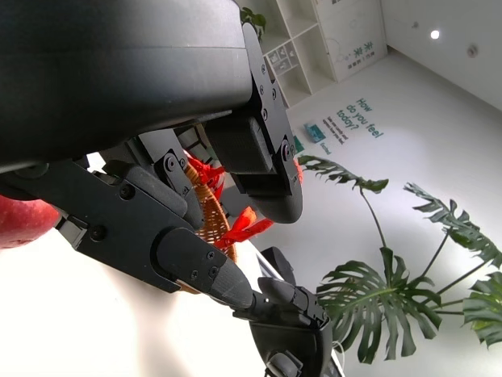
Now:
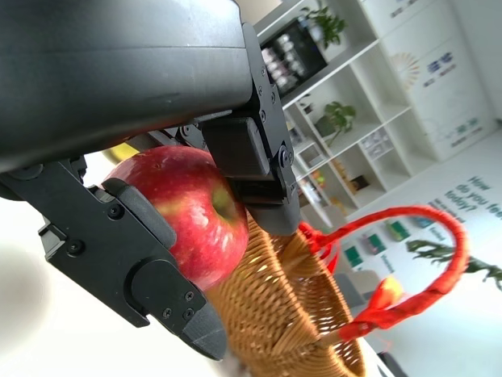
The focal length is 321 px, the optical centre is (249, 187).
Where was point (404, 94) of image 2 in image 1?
[313, 9]
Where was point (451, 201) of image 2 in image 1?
[341, 119]
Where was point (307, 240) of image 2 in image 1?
[199, 173]
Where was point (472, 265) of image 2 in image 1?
[345, 176]
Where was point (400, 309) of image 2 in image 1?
[250, 230]
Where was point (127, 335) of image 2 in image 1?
[51, 260]
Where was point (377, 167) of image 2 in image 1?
[282, 82]
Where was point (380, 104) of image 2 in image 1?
[290, 17]
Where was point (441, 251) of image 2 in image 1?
[324, 165]
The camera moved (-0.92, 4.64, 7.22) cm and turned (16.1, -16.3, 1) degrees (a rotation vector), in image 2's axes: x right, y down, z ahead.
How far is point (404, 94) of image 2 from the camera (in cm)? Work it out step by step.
Same point in image 1: (313, 9)
Lens distortion: small
With the camera's turn undone = (313, 9) rotated by (-16.1, 16.3, -1) degrees = (401, 101)
Parallax in y = 101 − 94 = 7 px, too small to triangulate
Estimated depth ≈ 344.6 cm
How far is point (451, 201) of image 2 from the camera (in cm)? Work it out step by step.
Same point in image 1: (341, 119)
Lens distortion: small
With the camera's turn undone = (341, 119) rotated by (-16.1, 16.3, -1) degrees = (448, 205)
Parallax in y = 205 − 201 = 4 px, too small to triangulate
Estimated depth ≈ 321.3 cm
